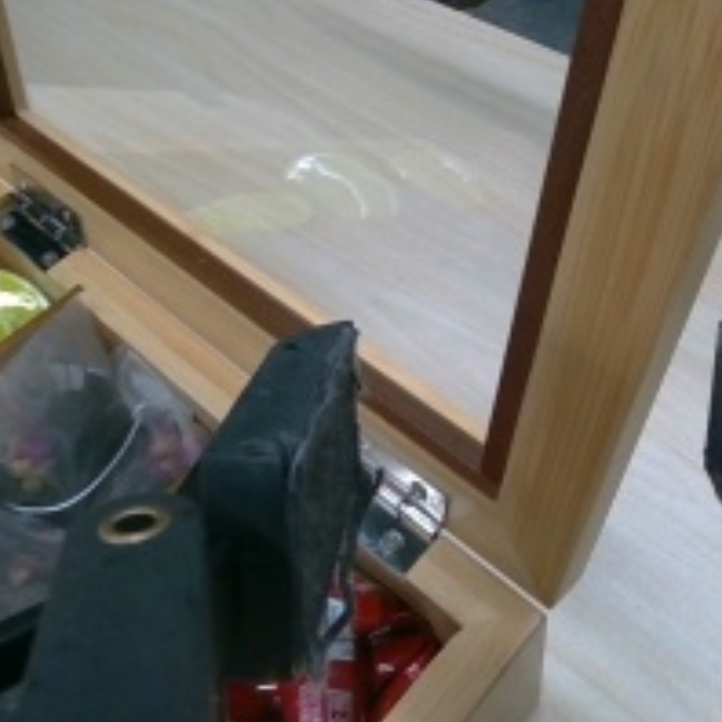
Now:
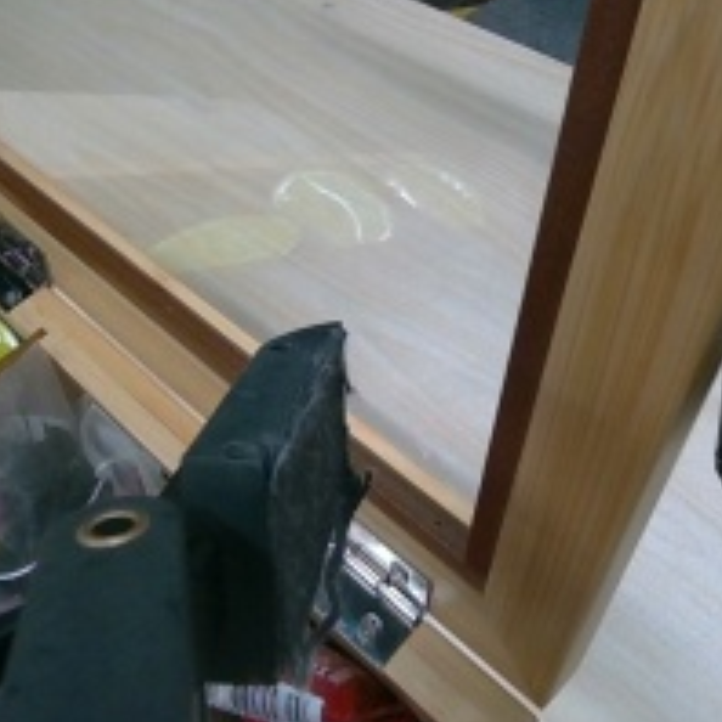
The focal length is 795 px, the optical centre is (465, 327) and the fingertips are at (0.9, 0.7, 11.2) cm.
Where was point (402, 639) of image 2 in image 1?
[421, 553]
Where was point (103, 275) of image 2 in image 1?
[140, 233]
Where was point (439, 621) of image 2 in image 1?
[455, 535]
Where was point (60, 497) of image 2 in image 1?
[97, 439]
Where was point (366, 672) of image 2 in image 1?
[386, 589]
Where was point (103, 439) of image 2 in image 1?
[138, 386]
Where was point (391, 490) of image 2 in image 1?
[413, 415]
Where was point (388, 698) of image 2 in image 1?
[408, 607]
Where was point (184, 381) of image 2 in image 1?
[217, 329]
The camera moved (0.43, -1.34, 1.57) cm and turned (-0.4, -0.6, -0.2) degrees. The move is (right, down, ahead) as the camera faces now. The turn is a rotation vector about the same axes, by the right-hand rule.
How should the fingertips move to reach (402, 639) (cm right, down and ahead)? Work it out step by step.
Same point in image 1: (421, 553)
Lens distortion: small
With the camera's turn undone = (421, 553) rotated by (0.4, 0.6, 0.2) degrees = (429, 547)
Disparity in y = 547 - 639 = -92 px
Pixels from centre = 547 - 327 = 220 px
Depth = (focal length * move down - pixels from centre * move ahead) / disparity = (795 * (-1.34) - 220 * 1.57) / (-92) = (-1065.3 - 345.4) / (-92) = -1410.7 / (-92) = 15.3 cm
Right of the camera = (x - centre x) * depth / focal length = (402 - 465) * 15.3 / 795 = -1.2 cm
Down from the camera = (y - centre y) * depth / focal length = (639 - 327) * 15.3 / 795 = 6.0 cm
Offset = (right, down, depth) - fingertips = (-1.2, 6.0, 15.3) - (0.9, 0.7, 11.2) = (-2.1, 5.3, 4.1) cm
Would closing now pinch that exact spot? no
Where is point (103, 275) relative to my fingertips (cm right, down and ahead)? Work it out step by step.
Same point in image 1: (140, 233)
Lens distortion: small
With the camera's turn undone = (140, 233) rotated by (0.4, 0.6, 0.2) degrees = (150, 227)
Disparity in y = 227 - 275 = -48 px
Pixels from centre = 227 - 327 = -100 px
Depth = (focal length * move down - pixels from centre * move ahead) / disparity = (795 * (-1.34) - (-100) * 1.57) / (-48) = (-1065.3 - (-157)) / (-48) = -908.3 / (-48) = 18.9 cm
Right of the camera = (x - centre x) * depth / focal length = (103 - 465) * 18.9 / 795 = -8.6 cm
Down from the camera = (y - centre y) * depth / focal length = (275 - 327) * 18.9 / 795 = -1.2 cm
Offset = (right, down, depth) - fingertips = (-8.6, -1.2, 18.9) - (0.9, 0.7, 11.2) = (-9.5, -1.9, 7.7) cm
Would closing now pinch that exact spot? no
